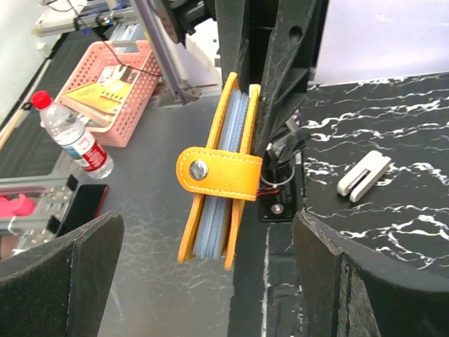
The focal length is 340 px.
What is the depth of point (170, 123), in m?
0.818
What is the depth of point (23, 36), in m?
2.482
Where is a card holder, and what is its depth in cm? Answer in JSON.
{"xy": [217, 172], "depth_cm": 15.6}
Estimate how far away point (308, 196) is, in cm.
60.4
